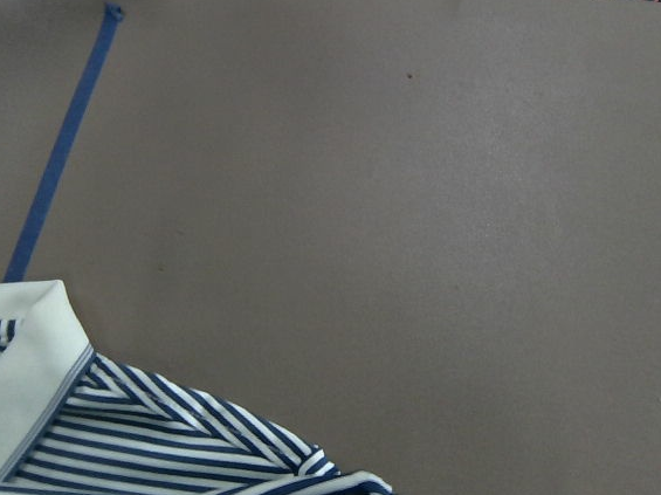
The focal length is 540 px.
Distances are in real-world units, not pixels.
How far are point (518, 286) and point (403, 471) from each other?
0.350ft

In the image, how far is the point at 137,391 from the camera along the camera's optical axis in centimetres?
25.4

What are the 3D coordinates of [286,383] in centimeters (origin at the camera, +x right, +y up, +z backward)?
(-2.1, -6.4, -25.7)

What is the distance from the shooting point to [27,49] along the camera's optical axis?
0.317 metres

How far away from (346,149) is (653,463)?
0.213 meters

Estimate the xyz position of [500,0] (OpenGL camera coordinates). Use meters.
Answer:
(0.106, 0.154, -0.335)

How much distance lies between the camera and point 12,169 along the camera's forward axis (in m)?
0.292

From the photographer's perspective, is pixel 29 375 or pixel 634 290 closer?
pixel 29 375

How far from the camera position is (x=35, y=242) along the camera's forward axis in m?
0.279

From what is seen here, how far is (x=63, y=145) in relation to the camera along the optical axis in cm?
29.7

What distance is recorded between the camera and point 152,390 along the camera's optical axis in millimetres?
254

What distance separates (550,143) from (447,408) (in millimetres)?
157

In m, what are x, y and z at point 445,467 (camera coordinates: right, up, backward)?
(0.052, -0.100, -0.248)

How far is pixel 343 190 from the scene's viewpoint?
29.0cm

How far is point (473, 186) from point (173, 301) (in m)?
0.168

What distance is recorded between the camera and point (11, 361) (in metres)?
0.256

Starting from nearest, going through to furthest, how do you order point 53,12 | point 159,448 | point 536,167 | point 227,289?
point 159,448
point 227,289
point 536,167
point 53,12

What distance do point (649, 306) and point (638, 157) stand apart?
85 mm

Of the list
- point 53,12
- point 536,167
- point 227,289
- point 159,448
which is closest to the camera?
point 159,448

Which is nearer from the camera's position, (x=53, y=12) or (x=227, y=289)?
(x=227, y=289)

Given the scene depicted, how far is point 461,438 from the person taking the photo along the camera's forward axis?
252 mm

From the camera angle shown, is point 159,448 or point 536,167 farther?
point 536,167

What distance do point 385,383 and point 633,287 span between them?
0.448 feet
